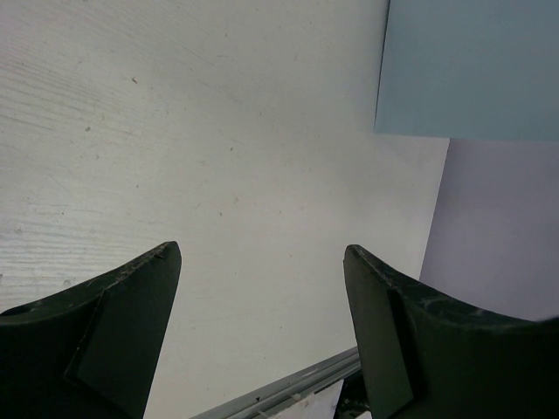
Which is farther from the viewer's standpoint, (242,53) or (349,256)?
(242,53)

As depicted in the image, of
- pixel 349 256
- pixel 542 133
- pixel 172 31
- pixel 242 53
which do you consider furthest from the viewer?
pixel 542 133

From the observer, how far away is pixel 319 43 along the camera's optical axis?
1.160ft

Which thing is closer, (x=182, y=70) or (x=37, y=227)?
(x=37, y=227)

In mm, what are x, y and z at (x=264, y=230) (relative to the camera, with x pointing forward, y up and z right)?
(340, -17, -9)

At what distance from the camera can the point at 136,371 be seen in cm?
10.4

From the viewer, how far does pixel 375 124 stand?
19.10 inches

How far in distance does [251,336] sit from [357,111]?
11.92 inches

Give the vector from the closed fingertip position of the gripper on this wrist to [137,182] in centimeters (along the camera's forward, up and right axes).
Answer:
(8.1, 3.7, -8.6)

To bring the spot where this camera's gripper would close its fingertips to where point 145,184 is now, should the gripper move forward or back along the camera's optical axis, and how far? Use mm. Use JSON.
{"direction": "forward", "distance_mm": 85}

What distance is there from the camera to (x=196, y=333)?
29.6cm

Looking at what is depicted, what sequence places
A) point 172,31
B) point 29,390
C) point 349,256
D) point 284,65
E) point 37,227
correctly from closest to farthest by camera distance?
point 29,390
point 349,256
point 37,227
point 172,31
point 284,65

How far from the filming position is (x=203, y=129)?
263 millimetres

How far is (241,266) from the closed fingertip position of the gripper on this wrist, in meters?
0.18

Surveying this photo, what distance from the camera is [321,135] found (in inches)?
15.27

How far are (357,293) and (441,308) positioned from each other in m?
0.05

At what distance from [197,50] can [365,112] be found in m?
0.28

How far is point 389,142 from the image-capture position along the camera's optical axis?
1.751 feet

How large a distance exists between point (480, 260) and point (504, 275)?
0.178ft

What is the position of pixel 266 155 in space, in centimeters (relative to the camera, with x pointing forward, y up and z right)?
(32.4, 5.4, -0.6)

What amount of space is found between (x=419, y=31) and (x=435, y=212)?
54.8cm

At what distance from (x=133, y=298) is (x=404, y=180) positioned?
591mm

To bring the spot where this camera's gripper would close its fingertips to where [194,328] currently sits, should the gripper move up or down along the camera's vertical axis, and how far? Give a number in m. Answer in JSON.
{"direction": "down", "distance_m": 0.083}

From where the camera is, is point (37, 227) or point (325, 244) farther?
point (325, 244)

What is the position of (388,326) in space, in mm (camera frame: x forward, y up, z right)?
(92, -31, 31)

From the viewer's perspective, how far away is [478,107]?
0.39 metres

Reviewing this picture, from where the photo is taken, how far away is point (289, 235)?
1.232ft
